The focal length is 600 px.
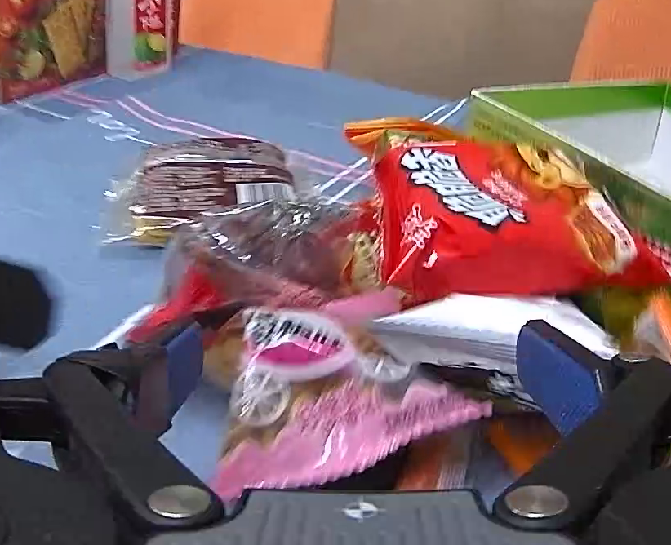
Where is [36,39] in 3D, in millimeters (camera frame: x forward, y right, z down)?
(451, -261, -190)

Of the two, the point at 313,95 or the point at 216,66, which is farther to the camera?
the point at 216,66

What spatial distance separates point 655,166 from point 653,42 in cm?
30.8

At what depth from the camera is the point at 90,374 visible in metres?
0.089

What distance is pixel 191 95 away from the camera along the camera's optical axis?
0.493 meters

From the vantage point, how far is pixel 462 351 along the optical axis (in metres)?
0.166

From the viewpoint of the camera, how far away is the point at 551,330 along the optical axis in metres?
0.122

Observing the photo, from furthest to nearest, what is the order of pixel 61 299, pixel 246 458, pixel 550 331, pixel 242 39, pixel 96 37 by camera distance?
pixel 242 39 > pixel 96 37 > pixel 61 299 > pixel 246 458 > pixel 550 331

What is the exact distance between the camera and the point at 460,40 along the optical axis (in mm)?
818

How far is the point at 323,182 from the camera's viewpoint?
14.67 inches

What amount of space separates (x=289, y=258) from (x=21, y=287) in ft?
0.366

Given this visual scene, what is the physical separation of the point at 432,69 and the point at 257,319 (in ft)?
2.489

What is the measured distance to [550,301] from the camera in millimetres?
185

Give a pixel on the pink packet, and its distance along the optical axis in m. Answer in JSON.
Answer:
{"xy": [328, 414], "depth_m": 0.156}

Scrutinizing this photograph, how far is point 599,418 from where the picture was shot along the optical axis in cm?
7.6

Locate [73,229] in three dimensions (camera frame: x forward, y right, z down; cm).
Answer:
(30.3, -14.0, -1.9)

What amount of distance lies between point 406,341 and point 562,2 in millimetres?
755

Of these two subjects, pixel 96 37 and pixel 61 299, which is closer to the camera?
pixel 61 299
